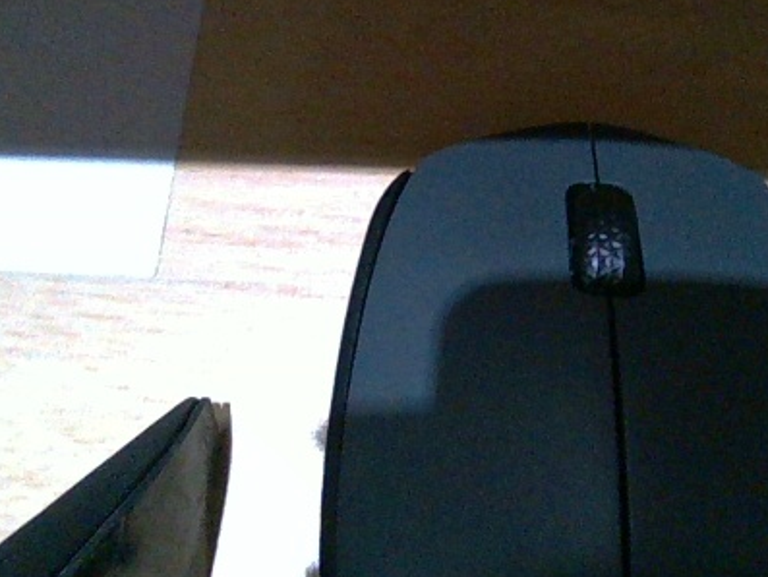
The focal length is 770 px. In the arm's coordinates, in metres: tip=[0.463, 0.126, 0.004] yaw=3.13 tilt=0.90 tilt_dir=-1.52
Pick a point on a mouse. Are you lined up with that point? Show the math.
Mouse: at (610, 514)
Going straight down, the gripper lands at: (506, 424)
Gap right in the picture ≈ 0.010 m
Gap up in the picture ≈ -0.012 m
Picture right, in the arm's axes = (cos(yaw), sin(yaw)) = (cos(3.13), sin(3.13)) = (-1.000, 0.012)
Picture up, in the arm's axes = (-sin(yaw), cos(yaw)) = (-0.012, -1.000)
Move = gap right × picture right + gap up × picture up = 0.010 × (-1.000, 0.012) + (-0.012) × (-0.012, -1.000) = (-0.010, 0.012) m
New position = tip + move = (0.463, 0.126) + (-0.010, 0.012) = (0.453, 0.138) m
Length of the move = √((-0.010)² + 0.012²) = 0.016 m
Lined up (within 0.02 m)? 0.016 < 0.02, so yes
